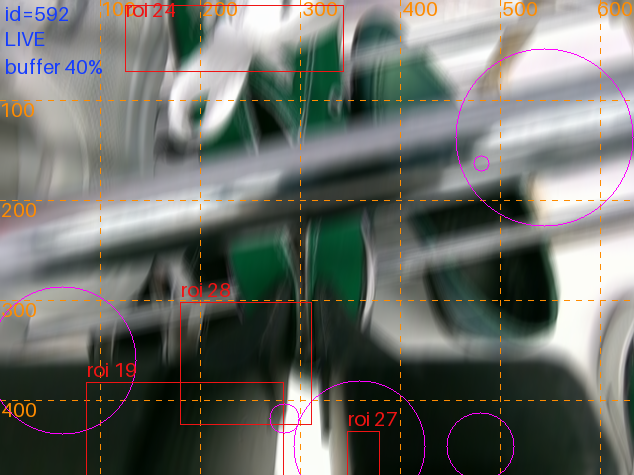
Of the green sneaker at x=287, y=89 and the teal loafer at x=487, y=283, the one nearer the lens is the green sneaker.
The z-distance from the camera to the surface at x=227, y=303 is 20cm.
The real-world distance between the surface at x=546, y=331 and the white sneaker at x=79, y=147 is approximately 27cm.
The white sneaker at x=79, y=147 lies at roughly 15cm from the camera.
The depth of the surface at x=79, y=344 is 39cm.
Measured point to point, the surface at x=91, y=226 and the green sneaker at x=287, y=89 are 8cm apart.
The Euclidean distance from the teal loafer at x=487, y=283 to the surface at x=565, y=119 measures 21cm.
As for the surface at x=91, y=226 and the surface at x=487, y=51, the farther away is the surface at x=487, y=51.
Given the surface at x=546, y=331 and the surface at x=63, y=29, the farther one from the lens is the surface at x=546, y=331.
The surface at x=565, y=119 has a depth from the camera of 8cm.
